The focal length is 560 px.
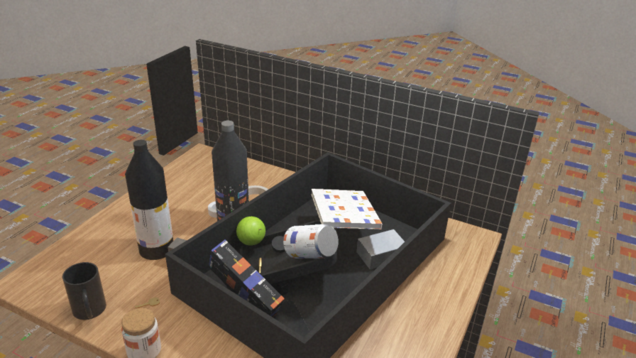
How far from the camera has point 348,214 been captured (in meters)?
1.389

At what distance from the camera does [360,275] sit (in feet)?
4.549

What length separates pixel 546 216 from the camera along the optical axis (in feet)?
8.885

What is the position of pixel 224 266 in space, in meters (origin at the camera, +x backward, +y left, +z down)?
(-1.215, 0.201, 0.187)

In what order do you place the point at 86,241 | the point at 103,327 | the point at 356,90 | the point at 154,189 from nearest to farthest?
the point at 103,327
the point at 154,189
the point at 86,241
the point at 356,90

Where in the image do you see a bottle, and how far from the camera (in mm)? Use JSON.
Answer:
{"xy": [229, 171], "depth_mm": 1404}

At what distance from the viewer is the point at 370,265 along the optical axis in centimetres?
139.9

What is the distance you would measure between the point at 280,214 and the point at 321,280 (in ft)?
0.862

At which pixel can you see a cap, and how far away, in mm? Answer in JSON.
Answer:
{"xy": [278, 244], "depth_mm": 1382}

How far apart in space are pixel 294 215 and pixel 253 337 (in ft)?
1.591

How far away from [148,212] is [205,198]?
321mm

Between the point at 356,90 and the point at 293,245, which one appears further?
the point at 356,90

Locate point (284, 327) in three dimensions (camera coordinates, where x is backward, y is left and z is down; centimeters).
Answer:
(-108.7, 6.3, 28.5)

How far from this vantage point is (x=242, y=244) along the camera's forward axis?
1461mm

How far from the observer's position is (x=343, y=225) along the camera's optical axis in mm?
1344

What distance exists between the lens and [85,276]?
126.7 cm

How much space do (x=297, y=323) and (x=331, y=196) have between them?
377 millimetres

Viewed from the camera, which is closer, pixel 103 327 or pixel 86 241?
pixel 103 327

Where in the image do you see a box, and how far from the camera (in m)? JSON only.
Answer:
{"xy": [244, 279], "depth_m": 1.198}

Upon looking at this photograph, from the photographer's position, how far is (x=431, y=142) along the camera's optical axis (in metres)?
1.570
